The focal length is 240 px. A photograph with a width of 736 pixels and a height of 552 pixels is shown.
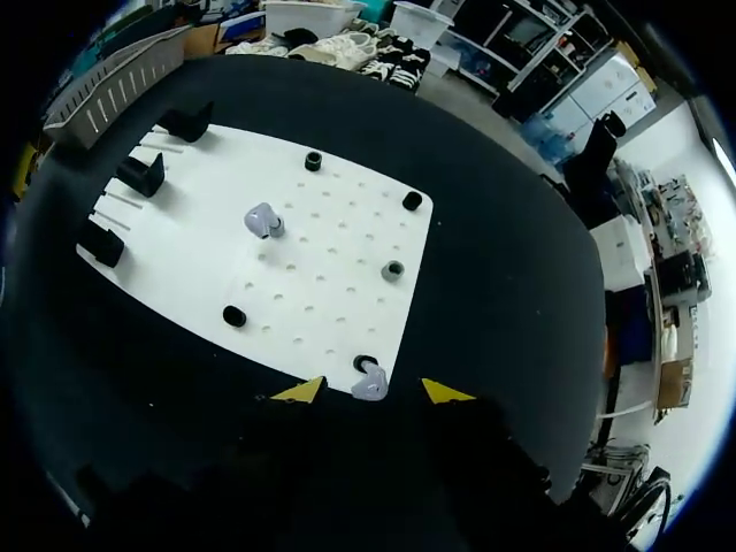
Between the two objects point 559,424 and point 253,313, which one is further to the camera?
point 559,424

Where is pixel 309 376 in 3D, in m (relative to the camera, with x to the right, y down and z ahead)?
(-0.037, 0.051, 0.131)

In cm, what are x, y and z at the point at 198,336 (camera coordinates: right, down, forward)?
(-11.0, 3.0, 12.2)

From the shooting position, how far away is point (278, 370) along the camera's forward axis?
0.133 m

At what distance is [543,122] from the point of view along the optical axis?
1.582 meters

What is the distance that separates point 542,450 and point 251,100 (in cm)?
49.4

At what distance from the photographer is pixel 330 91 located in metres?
0.205

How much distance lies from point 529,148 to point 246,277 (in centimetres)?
284.9

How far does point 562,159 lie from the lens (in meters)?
1.782

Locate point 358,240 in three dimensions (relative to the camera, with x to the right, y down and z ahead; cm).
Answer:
(-1.0, -3.2, 16.0)

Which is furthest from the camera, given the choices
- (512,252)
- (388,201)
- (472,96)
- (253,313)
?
(472,96)

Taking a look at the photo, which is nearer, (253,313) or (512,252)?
(253,313)

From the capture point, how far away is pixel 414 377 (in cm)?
15.6

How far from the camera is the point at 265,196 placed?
5.84 inches

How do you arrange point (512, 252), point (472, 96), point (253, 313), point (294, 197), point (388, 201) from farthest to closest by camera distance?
point (472, 96)
point (512, 252)
point (388, 201)
point (294, 197)
point (253, 313)

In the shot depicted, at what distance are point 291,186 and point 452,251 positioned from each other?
13.5cm

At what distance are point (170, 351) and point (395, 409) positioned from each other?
0.508 ft

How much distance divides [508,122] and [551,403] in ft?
9.516

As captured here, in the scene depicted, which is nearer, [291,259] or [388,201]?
[291,259]

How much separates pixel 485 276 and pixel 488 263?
0.53 inches

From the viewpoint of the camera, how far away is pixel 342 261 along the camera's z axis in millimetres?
153

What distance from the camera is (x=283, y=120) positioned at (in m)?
0.177

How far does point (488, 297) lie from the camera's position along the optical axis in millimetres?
191
